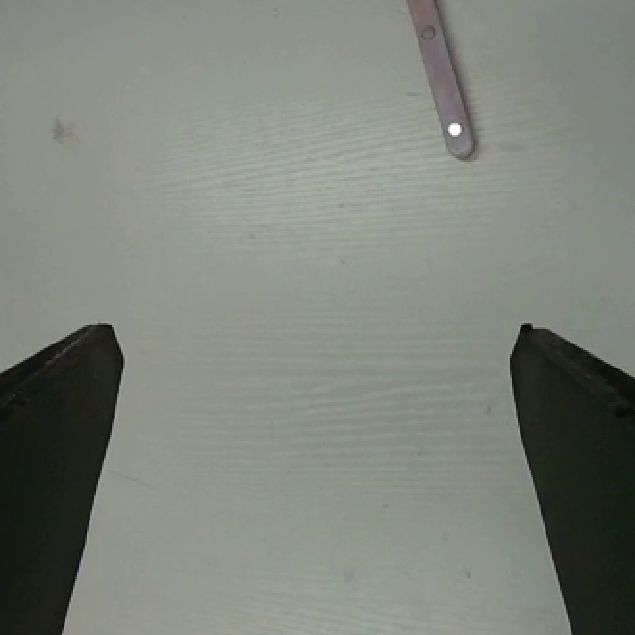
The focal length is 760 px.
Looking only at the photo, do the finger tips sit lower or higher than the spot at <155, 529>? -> The finger tips are higher in the photo.
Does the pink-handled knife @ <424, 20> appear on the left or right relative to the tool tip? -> Right for the pink-handled knife @ <424, 20>.
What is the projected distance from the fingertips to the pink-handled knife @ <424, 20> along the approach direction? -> It's 8 inches.
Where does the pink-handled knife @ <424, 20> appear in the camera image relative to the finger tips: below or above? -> In the camera image, the pink-handled knife @ <424, 20> is above the finger tips.
